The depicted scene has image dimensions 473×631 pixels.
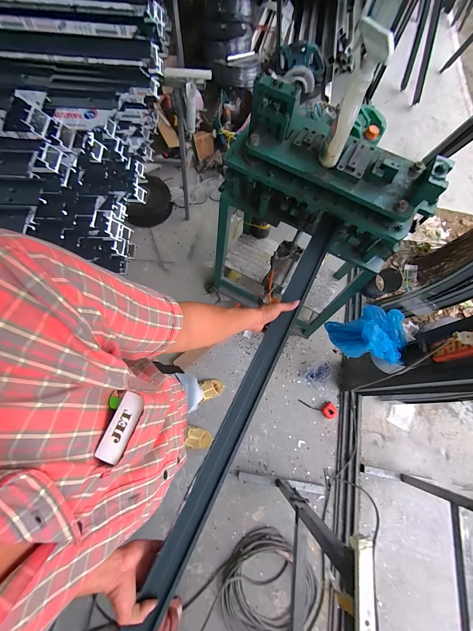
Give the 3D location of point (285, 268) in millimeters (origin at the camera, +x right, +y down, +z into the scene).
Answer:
(231, -224, 1159)

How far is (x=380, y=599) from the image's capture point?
1.064 metres

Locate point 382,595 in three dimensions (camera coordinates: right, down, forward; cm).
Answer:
(64.4, 122.9, 107.4)

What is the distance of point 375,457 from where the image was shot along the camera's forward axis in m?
1.261

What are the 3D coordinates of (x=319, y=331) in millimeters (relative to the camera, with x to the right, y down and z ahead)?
(504, 95, 1485)

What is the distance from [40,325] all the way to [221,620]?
148.4cm

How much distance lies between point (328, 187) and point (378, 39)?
0.878 ft

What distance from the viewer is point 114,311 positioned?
0.224m

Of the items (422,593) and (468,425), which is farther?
(468,425)

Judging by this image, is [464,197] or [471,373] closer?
[471,373]

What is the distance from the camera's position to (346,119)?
55.9 cm

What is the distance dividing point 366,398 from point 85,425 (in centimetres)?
147.3

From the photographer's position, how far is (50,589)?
20.4 cm

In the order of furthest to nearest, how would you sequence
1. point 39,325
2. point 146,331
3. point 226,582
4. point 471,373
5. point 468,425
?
point 468,425 > point 226,582 > point 471,373 > point 146,331 > point 39,325

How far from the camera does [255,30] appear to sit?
1.832m

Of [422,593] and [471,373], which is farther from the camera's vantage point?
[422,593]

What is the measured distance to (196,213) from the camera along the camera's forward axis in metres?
1.723

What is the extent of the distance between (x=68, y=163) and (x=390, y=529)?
6.007ft

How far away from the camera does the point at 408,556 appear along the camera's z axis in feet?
3.600

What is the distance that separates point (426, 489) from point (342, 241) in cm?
110.9

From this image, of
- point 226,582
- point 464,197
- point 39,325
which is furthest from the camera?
point 464,197

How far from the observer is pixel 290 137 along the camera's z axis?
69.4cm

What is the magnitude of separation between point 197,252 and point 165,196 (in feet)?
1.572
